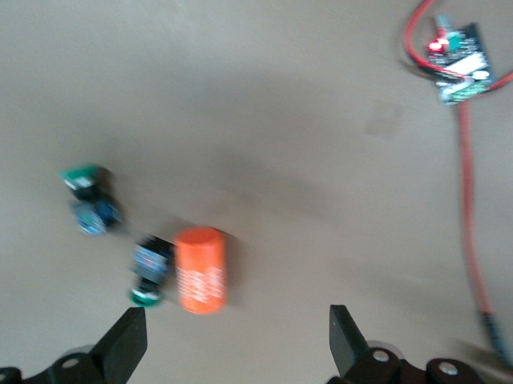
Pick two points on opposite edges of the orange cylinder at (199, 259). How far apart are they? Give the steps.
Real size ≈ 9.1 cm
Edge pixels: (198, 227), (202, 313)
Apparent size = √((202 − 198)² + (313 − 227)²) = 86 px
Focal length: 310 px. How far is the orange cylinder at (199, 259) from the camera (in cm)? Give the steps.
Distance = focal length × real size / apparent size = 310 × 9.1 / 86 = 32.8 cm
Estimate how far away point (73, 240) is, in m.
0.410
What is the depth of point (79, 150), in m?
0.364
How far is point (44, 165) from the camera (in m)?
0.387
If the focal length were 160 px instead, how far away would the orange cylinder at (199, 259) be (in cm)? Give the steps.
Distance = focal length × real size / apparent size = 160 × 9.1 / 86 = 16.9 cm
